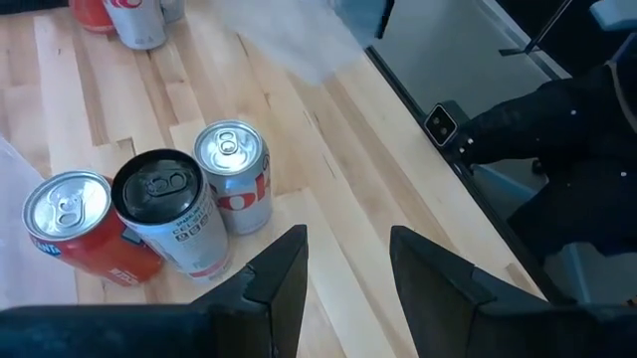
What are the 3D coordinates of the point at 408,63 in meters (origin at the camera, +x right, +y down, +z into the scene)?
(0.512, -0.699, 1.885)

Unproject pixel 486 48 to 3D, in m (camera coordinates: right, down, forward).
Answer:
(1.057, -0.859, 2.048)

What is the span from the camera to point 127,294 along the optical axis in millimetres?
308

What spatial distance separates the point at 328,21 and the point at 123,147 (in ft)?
1.256

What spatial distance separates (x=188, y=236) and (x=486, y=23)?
2.574 m

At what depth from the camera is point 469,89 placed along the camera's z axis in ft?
6.052

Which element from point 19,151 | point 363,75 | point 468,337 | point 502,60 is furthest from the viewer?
point 502,60

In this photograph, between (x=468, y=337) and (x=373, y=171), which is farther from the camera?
(x=373, y=171)

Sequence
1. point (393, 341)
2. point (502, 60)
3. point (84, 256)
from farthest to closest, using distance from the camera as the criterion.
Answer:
point (502, 60)
point (393, 341)
point (84, 256)

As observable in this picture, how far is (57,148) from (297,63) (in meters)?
0.330

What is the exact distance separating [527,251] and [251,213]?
0.328 metres

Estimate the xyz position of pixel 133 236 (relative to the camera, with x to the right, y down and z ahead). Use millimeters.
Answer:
(-147, 43, 252)

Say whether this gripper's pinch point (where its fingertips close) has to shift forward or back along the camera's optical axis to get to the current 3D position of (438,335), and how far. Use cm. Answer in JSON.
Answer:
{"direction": "back", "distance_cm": 3.7}

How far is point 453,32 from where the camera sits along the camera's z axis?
2.089 metres

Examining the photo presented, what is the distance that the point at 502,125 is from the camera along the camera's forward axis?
43.2 cm

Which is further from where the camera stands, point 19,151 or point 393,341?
point 19,151

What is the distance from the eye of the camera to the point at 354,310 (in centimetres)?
32.7

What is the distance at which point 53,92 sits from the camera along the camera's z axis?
0.411m

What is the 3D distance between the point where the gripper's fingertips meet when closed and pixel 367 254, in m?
0.259

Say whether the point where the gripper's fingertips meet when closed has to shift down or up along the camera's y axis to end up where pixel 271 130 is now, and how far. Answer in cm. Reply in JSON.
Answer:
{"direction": "up", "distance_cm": 8.7}

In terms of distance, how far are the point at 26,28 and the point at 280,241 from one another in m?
0.600

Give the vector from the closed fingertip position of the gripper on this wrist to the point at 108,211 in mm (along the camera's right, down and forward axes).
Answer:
(-159, 1, 115)

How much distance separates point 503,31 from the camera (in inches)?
85.19

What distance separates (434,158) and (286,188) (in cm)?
20.5

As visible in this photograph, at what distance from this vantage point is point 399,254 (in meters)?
0.096

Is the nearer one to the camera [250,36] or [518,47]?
[250,36]

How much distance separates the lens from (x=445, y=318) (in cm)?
7.0
